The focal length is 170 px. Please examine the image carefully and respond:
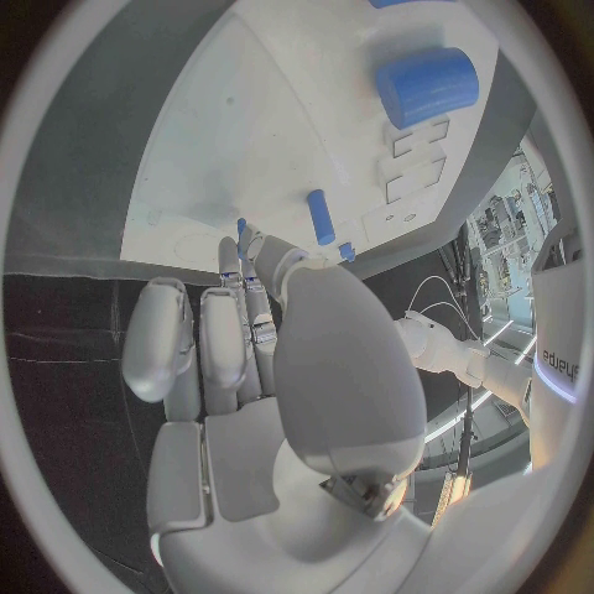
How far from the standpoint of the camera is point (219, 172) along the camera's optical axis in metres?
0.108

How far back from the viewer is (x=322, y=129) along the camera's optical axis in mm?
95

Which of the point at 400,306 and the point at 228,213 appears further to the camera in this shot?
the point at 400,306

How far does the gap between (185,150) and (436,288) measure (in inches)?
34.72

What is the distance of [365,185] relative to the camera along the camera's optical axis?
6.11 inches

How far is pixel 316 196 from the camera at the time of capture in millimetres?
135

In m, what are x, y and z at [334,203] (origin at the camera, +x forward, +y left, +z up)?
(0.178, -0.051, 0.086)

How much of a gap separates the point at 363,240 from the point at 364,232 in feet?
0.113

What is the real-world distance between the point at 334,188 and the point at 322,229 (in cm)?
5.6

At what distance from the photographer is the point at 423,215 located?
0.784ft

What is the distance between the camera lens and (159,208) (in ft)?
0.370

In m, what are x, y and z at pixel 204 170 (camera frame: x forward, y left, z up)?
(0.101, 0.064, 0.075)

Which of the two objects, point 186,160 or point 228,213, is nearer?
point 186,160

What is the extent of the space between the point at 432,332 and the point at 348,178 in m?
0.349

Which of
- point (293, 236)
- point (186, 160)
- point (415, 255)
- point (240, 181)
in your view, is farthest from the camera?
point (415, 255)

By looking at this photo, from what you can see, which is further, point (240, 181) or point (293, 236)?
point (293, 236)

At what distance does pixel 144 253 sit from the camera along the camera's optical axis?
0.154 m

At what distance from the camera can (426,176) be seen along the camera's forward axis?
120mm

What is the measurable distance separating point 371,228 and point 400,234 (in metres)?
0.120

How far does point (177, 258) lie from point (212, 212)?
3.68 inches

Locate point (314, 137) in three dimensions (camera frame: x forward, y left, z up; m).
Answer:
(0.101, -0.018, 0.093)

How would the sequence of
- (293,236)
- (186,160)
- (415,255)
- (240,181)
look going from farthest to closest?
(415,255)
(293,236)
(240,181)
(186,160)

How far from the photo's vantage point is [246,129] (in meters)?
0.084
